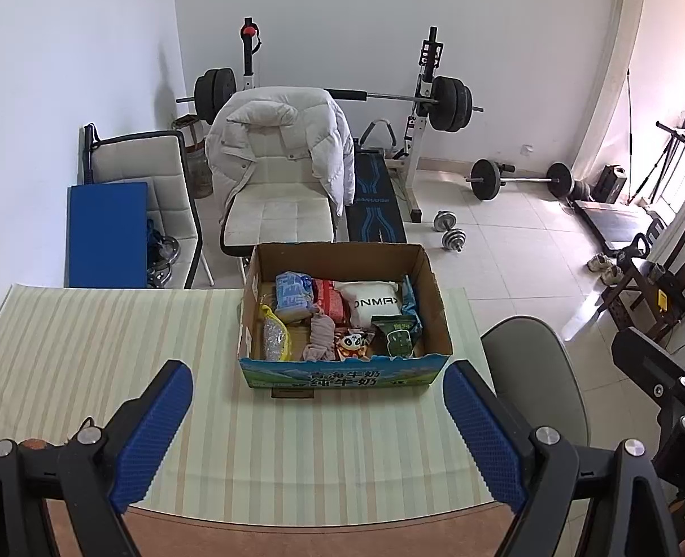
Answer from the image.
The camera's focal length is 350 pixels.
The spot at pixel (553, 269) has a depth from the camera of 1.89 m.
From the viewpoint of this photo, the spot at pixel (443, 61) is 1.81 m away.
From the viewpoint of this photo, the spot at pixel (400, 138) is 2.15 m away.
